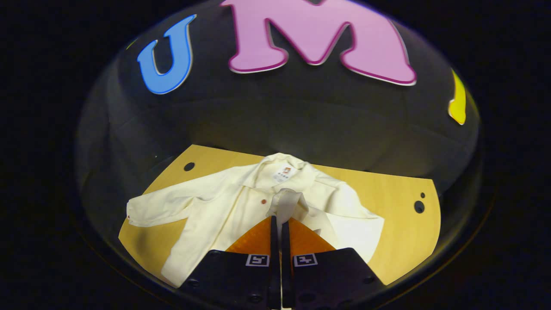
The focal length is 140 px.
1. distance camera the cream button-up shirt at (224, 207)
A rough figure will do. Tell me briefly.
Maybe 13 inches.
2. Find the distance between the spot at pixel (179, 146) and the camera. A rough figure will do. Tell me briefly.
Roughly 19 inches.
3. Estimate, in the real 3D scene, the distance from the spot at pixel (232, 200) to the spot at pixel (371, 71). A rough figure will do. Answer in a sentence.
It's about 18 inches.
